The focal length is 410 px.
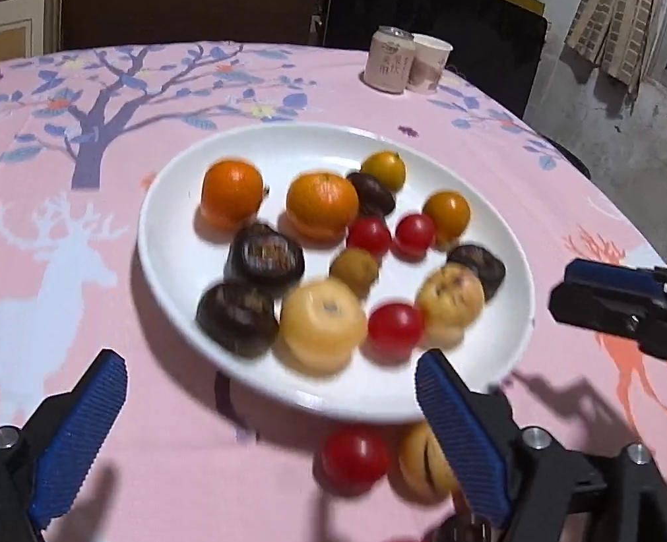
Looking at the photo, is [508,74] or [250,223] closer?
[250,223]

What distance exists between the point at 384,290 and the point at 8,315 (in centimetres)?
22.9

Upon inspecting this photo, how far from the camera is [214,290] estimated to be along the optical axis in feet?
0.613

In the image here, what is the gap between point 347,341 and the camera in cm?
19.4

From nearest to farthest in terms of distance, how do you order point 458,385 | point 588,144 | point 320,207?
1. point 458,385
2. point 320,207
3. point 588,144

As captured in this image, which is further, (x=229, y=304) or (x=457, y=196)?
(x=457, y=196)

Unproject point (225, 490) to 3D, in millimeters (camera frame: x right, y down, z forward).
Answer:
(-44, 98, 156)

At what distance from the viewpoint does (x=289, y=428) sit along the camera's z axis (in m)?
0.186

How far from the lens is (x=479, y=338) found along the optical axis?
242mm

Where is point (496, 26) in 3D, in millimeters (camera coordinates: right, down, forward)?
(690, -941, 1311)

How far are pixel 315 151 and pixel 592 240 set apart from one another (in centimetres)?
32.3

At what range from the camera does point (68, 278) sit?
0.205m

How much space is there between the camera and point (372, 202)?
27.4 cm

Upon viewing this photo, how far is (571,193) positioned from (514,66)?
136.3cm

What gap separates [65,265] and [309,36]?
4.263 feet

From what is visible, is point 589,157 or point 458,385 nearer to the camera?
point 458,385

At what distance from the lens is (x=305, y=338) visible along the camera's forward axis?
0.614 ft

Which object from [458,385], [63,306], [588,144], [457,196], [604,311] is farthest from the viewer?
[588,144]

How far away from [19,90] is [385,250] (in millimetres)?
475

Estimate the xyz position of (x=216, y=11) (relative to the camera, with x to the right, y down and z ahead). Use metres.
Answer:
(-0.348, -0.830, 1.065)

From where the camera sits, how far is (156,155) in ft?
1.023

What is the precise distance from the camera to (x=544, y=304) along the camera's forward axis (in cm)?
29.7

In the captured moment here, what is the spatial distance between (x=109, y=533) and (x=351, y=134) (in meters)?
0.334
